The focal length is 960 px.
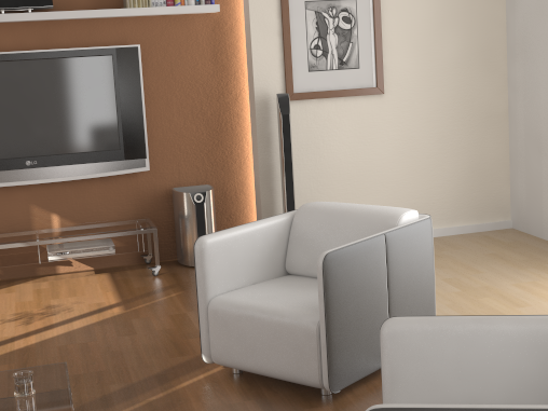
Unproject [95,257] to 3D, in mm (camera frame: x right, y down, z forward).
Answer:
(-1263, 365, 6832)

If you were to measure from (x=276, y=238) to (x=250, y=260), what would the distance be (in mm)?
212

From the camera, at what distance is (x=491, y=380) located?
296 cm

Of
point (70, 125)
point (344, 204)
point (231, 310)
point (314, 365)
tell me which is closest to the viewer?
point (314, 365)

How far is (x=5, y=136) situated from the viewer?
6461 mm

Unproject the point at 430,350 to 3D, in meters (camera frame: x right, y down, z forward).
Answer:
(0.49, 0.45, 2.98)

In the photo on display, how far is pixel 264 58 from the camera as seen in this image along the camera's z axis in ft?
21.9

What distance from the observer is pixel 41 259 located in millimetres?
6410

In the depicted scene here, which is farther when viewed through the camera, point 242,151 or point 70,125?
point 242,151

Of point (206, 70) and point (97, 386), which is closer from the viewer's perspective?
point (97, 386)

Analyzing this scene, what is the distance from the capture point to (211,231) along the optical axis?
21.9 ft

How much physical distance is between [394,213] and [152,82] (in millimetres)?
2783

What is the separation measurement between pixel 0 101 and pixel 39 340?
6.31 feet

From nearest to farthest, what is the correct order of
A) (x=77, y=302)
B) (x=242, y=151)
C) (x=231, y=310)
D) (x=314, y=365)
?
(x=314, y=365)
(x=231, y=310)
(x=77, y=302)
(x=242, y=151)

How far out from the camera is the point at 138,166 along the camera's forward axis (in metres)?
6.73

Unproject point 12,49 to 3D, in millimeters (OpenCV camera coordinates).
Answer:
(-1763, -1056, 6470)

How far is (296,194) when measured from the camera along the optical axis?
6.88 metres

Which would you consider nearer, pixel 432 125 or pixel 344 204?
pixel 344 204

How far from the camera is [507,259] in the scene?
6.38m

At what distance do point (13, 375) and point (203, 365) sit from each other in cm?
128

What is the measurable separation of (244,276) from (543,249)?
9.19 ft

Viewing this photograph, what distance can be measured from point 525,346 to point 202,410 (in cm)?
166

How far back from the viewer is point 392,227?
4477mm
